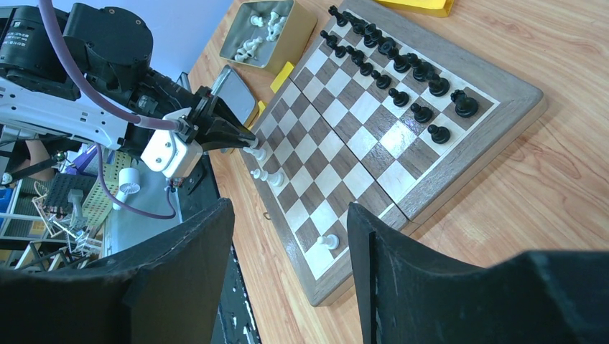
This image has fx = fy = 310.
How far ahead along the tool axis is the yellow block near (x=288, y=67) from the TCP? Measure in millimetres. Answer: 340
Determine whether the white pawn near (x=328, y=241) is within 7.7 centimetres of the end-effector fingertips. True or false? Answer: false
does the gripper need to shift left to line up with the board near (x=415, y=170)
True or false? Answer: false
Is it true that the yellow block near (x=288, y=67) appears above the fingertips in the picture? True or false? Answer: true
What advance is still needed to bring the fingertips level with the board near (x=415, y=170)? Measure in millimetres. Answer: 102
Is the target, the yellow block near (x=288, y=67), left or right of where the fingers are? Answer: left
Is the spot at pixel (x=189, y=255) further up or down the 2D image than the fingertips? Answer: down
